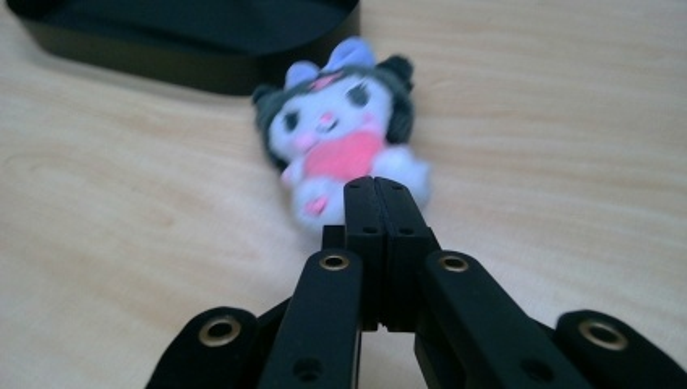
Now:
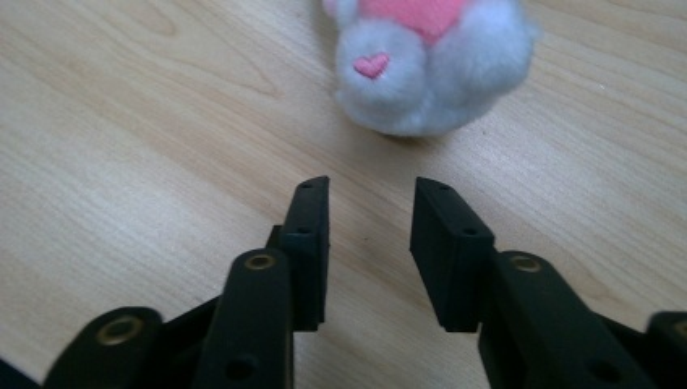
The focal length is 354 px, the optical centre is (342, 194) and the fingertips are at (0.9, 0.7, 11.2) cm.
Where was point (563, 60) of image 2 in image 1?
[476, 197]
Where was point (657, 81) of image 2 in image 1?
[552, 199]
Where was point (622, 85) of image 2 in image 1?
[528, 205]
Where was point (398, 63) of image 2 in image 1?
[332, 201]
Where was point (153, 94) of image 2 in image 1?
[147, 274]
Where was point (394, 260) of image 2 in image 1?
out of view
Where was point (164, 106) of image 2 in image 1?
[156, 281]
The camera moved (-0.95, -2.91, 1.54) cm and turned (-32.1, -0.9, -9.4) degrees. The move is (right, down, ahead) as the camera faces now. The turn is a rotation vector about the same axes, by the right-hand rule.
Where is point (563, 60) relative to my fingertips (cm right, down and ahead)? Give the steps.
Same point in image 1: (476, 197)
Lens distortion: small
With the camera's turn undone = (476, 197) rotated by (32.1, 0.9, 9.4) degrees = (519, 5)
Parallax in y = 5 - 60 = -55 px
Pixels from centre = 5 - 194 = -189 px
Depth = (focal length · move down - pixels from centre · move ahead) / parallax = (354 · (-2.91) - (-189) · 1.54) / (-55) = (-1030.14 - (-291.06)) / (-55) = -739.08 / (-55) = 13.4 cm
Right of the camera = (x - centre x) · depth / focal length = (563 - 342) · 13.4 / 354 = 8.4 cm
Down from the camera = (y - centre y) · depth / focal length = (60 - 194) · 13.4 / 354 = -5.1 cm
Offset = (right, down, depth) - fingertips = (8.4, -5.1, 13.4) - (0.9, 0.7, 11.2) = (7.5, -5.8, 2.2) cm
Between the fingers? no
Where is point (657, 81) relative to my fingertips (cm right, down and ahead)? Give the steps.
Same point in image 1: (552, 199)
Lens distortion: small
With the camera's turn undone = (552, 199) rotated by (32.1, 0.9, 9.4) degrees = (603, 23)
Parallax in y = 23 - 81 = -58 px
Pixels from centre = 23 - 194 = -171 px
Depth = (focal length · move down - pixels from centre · move ahead) / parallax = (354 · (-2.91) - (-171) · 1.54) / (-58) = (-1030.14 - (-263.34)) / (-58) = -766.8 / (-58) = 13.2 cm
Right of the camera = (x - centre x) · depth / focal length = (657 - 342) · 13.2 / 354 = 11.7 cm
Down from the camera = (y - centre y) · depth / focal length = (81 - 194) · 13.2 / 354 = -4.2 cm
Offset = (right, down, depth) - fingertips = (11.7, -4.2, 13.2) - (0.9, 0.7, 11.2) = (10.8, -4.9, 2.0) cm
Between the fingers? no
